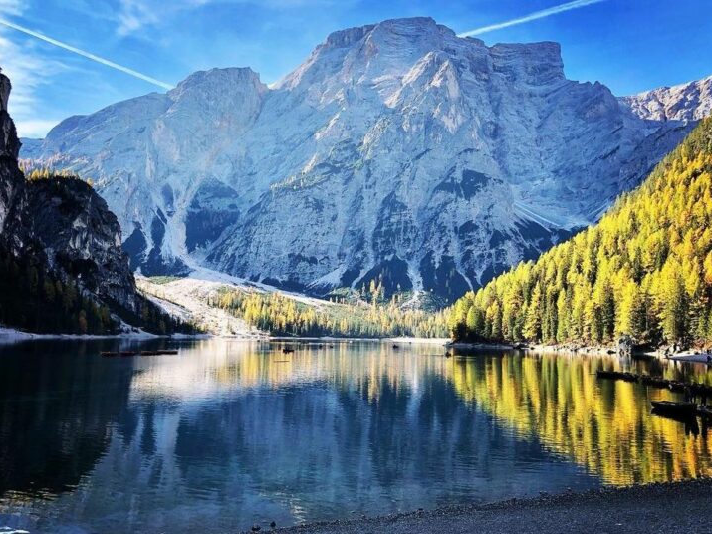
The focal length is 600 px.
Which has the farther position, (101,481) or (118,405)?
(118,405)

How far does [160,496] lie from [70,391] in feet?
164

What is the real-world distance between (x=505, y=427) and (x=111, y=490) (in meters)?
35.9

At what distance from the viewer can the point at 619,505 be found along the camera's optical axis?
3072 cm

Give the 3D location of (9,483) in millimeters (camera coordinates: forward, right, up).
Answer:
(35598, -20613, -12907)

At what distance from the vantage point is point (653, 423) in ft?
191

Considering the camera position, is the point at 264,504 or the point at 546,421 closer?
the point at 264,504

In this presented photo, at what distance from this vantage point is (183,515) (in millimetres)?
31936

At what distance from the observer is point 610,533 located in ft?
82.7

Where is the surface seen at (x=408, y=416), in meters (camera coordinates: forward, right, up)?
(65.74, 5.79, -16.50)

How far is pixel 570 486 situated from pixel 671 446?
1607 cm

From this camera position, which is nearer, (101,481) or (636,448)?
(101,481)

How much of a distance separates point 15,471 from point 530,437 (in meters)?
39.6

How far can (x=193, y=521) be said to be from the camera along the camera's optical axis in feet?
102

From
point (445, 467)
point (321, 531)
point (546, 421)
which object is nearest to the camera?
point (321, 531)

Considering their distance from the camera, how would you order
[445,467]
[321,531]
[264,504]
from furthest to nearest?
[445,467]
[264,504]
[321,531]

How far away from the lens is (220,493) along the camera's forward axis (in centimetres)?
3605

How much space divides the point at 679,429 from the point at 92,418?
184 ft

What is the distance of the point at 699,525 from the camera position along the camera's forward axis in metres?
25.9

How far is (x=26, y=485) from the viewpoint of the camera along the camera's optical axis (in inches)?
1398

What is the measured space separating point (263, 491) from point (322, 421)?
2491 centimetres

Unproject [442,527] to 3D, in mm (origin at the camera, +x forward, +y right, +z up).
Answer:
(27917, 4038, -12159)

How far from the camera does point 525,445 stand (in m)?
49.1
